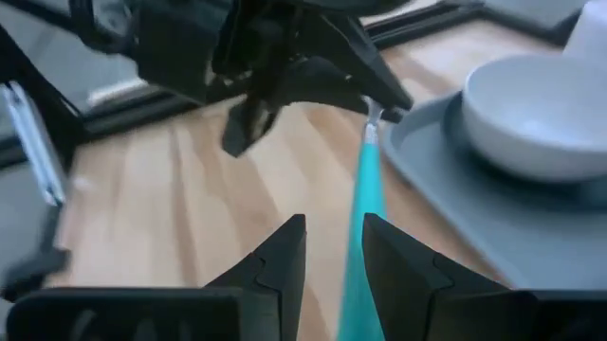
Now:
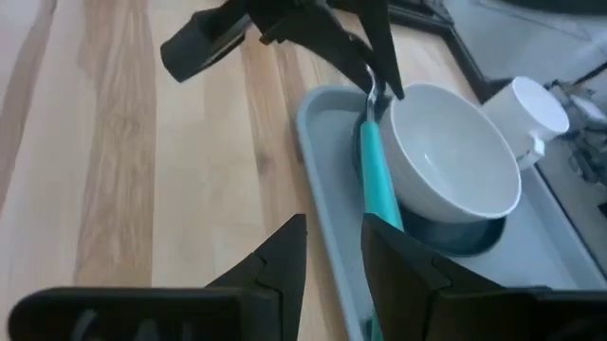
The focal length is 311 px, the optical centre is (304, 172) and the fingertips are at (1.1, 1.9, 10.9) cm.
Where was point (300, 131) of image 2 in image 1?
[395, 161]
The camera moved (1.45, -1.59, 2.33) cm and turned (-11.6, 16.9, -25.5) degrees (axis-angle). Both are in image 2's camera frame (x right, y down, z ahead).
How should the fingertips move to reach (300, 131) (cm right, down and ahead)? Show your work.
In image 1: (395, 161)
Lens distortion: small, but the parallax is too slight for a reliable depth
Estimated depth ≈ 30.2 cm
Right of the camera = (x - centre x) · depth / focal length = (300 - 304) · 30.2 / 311 = -0.4 cm
Down from the camera = (y - centre y) · depth / focal length = (131 - 172) · 30.2 / 311 = -4.0 cm
Offset = (right, down, depth) - fingertips = (-0.4, -4.0, 30.2) - (1.1, 1.9, 10.9) = (-1.5, -5.9, 19.3) cm
Would the fingertips close on that exact spot? no
